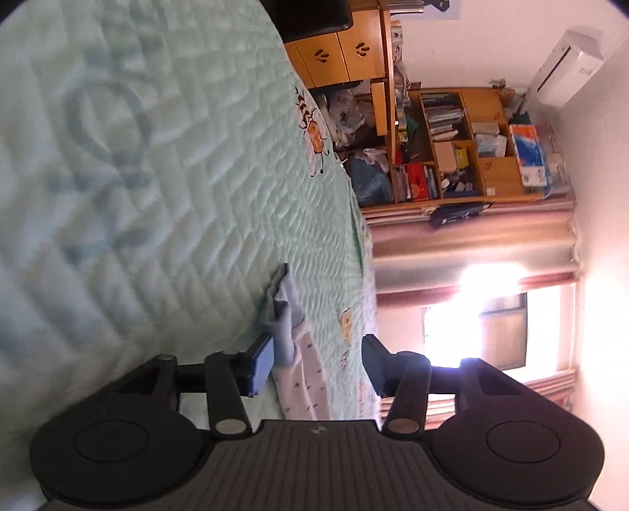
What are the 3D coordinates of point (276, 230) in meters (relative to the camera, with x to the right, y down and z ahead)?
(-0.032, -0.032, 0.225)

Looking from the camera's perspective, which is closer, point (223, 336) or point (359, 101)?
point (223, 336)

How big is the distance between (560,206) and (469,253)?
1.082 meters

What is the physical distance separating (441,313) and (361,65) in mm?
2356

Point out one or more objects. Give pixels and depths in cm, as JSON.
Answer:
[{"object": "mint-green quilted bed", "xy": [165, 164], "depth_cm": 10.3}]

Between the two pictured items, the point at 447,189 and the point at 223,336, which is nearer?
the point at 223,336

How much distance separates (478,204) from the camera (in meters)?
1.925

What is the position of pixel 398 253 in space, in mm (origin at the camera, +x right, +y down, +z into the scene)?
(626, -143, 2236)

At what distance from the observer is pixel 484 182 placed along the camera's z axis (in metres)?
1.870

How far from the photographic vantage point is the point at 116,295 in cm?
7.8

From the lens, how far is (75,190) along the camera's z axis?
61 mm

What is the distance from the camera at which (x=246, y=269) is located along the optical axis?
0.174 m

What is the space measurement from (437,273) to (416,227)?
0.419 meters

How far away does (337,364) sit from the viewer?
44.0cm

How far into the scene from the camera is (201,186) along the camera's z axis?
0.129m

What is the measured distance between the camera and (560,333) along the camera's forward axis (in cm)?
208.5

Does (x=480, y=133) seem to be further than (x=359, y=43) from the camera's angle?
Yes

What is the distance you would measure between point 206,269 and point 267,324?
0.230 feet
